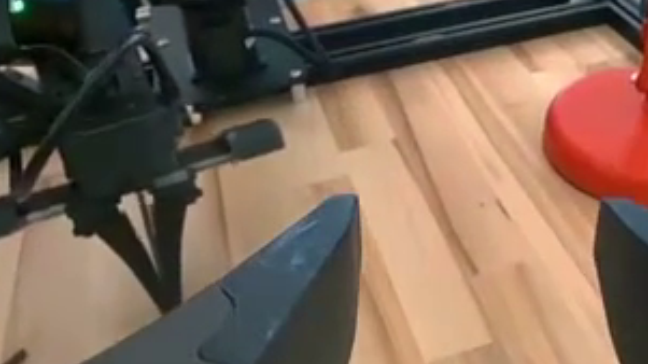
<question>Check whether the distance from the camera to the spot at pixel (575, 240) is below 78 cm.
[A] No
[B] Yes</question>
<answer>[B] Yes</answer>
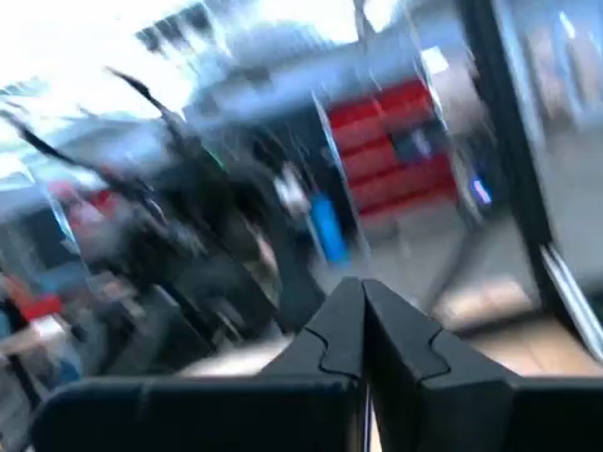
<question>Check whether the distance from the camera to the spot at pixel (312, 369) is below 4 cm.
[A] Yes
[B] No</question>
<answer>[B] No</answer>
